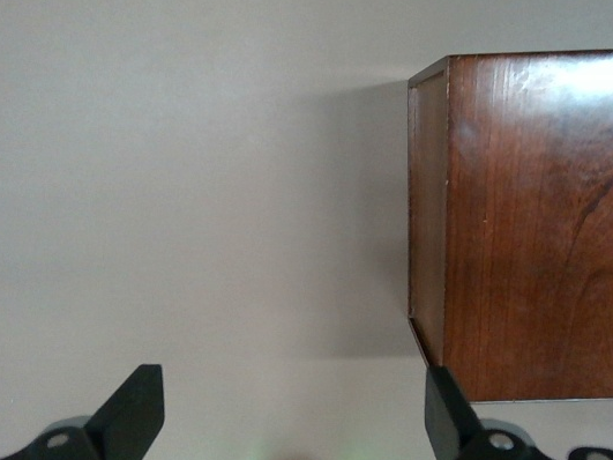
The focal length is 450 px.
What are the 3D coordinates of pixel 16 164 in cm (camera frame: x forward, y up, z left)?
(64.6, 9.3, 41.3)

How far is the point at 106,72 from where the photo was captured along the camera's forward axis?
611 mm

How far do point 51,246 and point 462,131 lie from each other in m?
0.596

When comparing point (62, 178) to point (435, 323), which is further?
point (62, 178)

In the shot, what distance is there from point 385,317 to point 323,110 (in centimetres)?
31.3

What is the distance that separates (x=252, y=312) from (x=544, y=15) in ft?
1.882

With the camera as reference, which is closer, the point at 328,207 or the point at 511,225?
the point at 511,225

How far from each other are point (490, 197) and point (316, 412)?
18.12 inches

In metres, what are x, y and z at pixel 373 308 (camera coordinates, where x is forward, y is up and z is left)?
(0.664, -0.115, -0.100)

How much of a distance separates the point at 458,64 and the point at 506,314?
243 mm

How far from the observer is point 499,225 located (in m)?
0.416

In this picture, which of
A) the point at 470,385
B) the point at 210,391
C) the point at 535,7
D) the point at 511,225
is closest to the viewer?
the point at 511,225

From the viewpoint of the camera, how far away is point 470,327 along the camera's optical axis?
439mm

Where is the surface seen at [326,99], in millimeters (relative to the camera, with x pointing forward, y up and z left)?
(603, 176, -27)

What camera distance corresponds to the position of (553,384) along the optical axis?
448mm

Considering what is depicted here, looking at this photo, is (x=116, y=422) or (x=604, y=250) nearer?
(x=116, y=422)

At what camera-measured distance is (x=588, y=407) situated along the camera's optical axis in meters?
0.681

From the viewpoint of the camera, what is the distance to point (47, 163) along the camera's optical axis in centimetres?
64.3

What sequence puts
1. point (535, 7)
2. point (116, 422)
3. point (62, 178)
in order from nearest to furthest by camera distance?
point (116, 422) → point (535, 7) → point (62, 178)

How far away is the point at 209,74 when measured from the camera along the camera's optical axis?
1.984 feet

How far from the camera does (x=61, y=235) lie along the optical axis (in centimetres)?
66.6

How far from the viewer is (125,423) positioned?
123mm

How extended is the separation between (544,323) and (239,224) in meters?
0.407
